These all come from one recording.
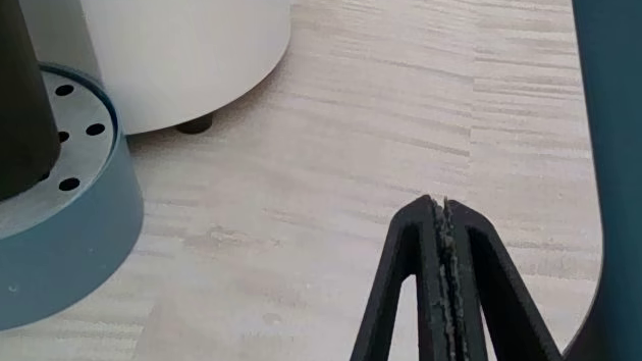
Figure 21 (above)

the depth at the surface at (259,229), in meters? about 0.320 meters
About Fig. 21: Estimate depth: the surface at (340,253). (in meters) about 0.309 meters
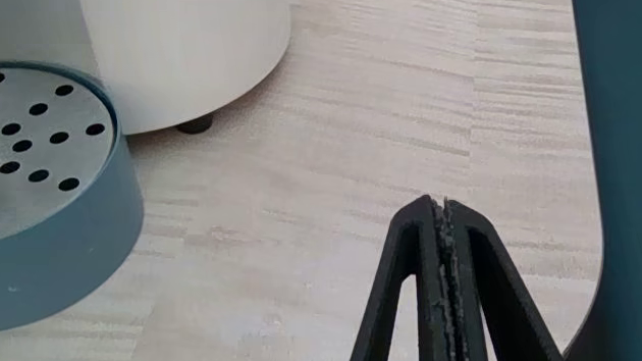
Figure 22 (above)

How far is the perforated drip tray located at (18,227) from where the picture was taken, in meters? about 0.257 meters
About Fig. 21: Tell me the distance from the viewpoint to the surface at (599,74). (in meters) about 0.924 meters
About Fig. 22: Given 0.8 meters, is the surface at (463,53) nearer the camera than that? yes
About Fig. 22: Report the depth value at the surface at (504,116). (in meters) about 0.392 meters
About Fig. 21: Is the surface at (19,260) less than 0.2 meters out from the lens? no
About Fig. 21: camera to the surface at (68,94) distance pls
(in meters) about 0.317 meters
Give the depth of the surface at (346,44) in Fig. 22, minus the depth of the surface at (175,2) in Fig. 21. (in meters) 0.130 meters
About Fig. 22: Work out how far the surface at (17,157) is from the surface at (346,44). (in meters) about 0.226 meters
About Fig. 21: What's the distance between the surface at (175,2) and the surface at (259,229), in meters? about 0.110 meters
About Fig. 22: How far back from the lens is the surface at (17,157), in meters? about 0.288 meters
